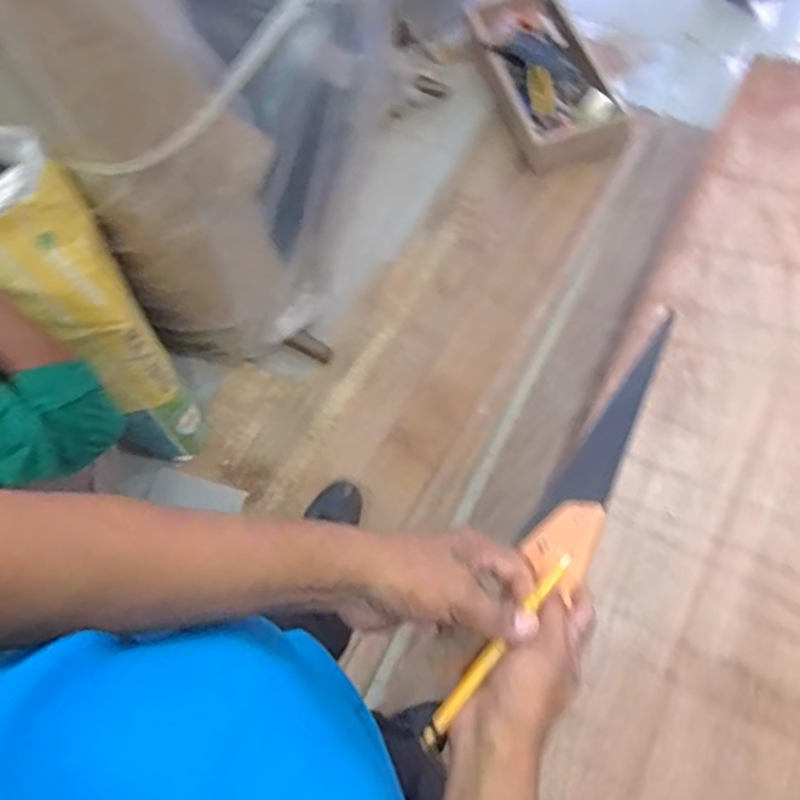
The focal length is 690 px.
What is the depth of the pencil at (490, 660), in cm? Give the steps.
Edge pixels: (564, 555), (426, 750)
Actual size across the line of sight ≈ 15.9 cm
Size in the image = sqrt((564 - 426)^2 + (750 - 555)^2) = 239 px
Distance = focal length * actual size / size in the image = 690 * 15.9 / 239 = 45.9 cm
